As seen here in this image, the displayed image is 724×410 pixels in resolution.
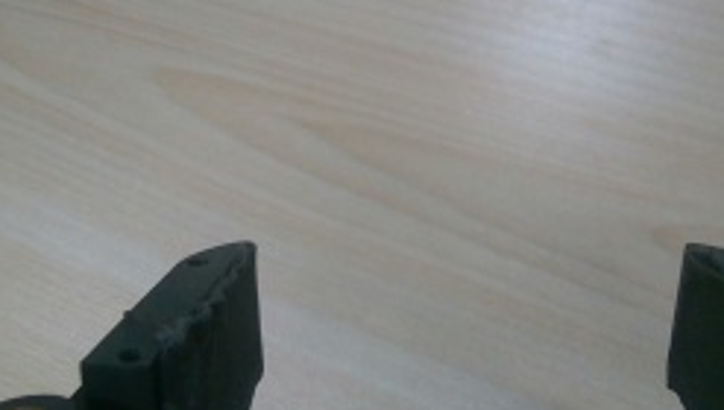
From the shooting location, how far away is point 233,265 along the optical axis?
0.09m

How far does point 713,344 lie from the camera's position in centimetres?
8.2

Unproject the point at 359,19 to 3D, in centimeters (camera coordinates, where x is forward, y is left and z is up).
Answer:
(20.5, 0.1, 5.9)

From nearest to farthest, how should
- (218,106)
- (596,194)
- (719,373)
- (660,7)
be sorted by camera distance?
(719,373) < (596,194) < (218,106) < (660,7)

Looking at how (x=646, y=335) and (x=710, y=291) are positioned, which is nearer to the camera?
(x=710, y=291)

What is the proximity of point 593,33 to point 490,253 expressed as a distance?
91 mm

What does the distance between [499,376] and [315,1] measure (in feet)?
0.45

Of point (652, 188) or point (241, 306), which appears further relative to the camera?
point (652, 188)

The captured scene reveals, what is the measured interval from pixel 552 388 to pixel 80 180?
0.13 metres

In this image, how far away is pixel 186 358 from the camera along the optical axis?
7.1 cm

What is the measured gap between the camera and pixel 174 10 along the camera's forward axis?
21.2 cm

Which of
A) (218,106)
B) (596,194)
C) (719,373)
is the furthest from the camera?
(218,106)

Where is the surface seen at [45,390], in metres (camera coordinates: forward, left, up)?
(0.134, 0.065, -0.039)

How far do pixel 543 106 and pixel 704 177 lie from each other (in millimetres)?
47

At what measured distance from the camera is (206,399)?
0.249 ft

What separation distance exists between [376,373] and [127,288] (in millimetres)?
61

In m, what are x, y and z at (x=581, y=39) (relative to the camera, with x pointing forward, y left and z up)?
(0.195, -0.068, 0.051)

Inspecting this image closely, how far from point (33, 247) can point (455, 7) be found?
0.14 metres

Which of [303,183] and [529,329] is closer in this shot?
[529,329]

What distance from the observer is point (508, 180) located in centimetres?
16.2

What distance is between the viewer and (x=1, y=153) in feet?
0.58

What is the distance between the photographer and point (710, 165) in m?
0.16

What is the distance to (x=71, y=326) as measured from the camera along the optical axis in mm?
143
